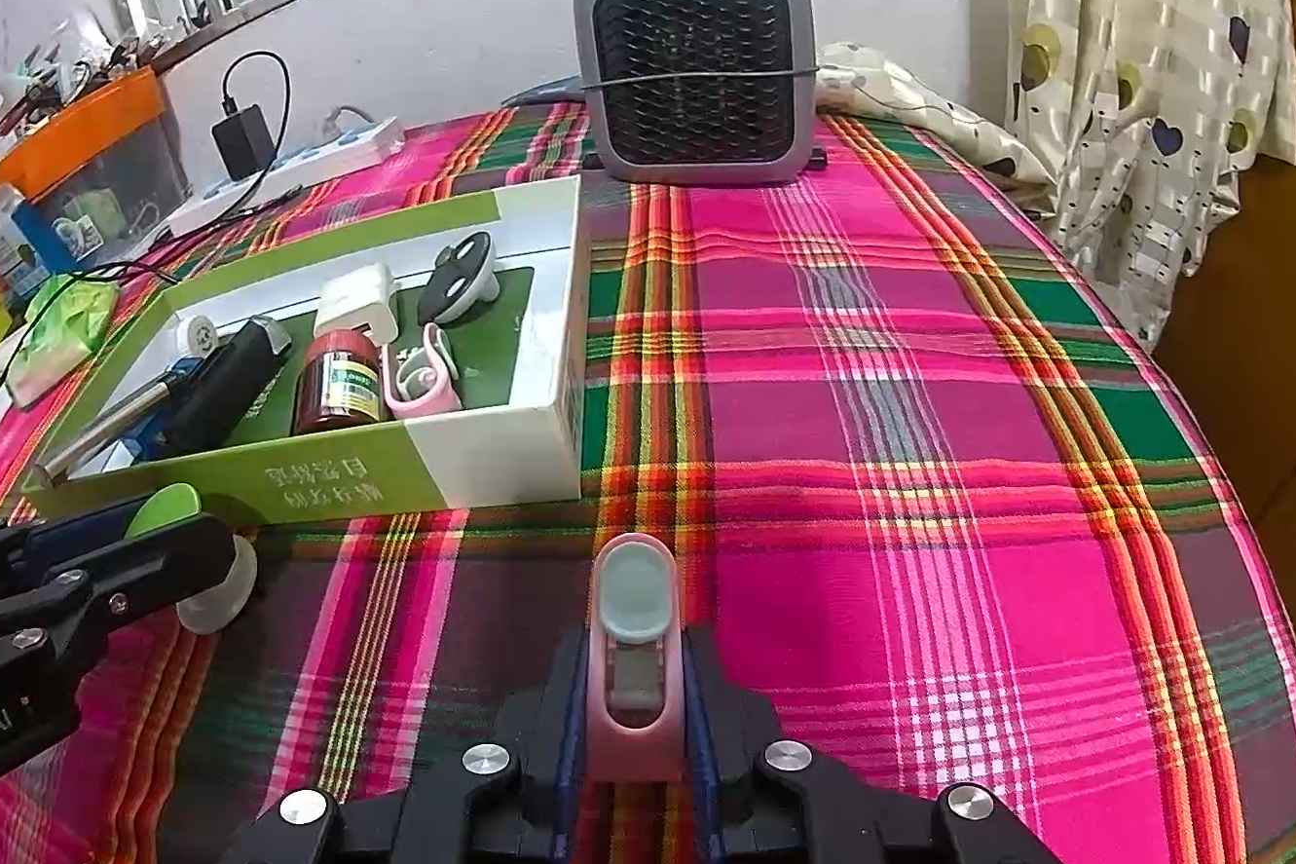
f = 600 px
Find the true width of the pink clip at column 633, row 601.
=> 17 mm
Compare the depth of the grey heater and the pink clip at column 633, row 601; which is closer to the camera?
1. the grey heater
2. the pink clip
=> 2. the pink clip
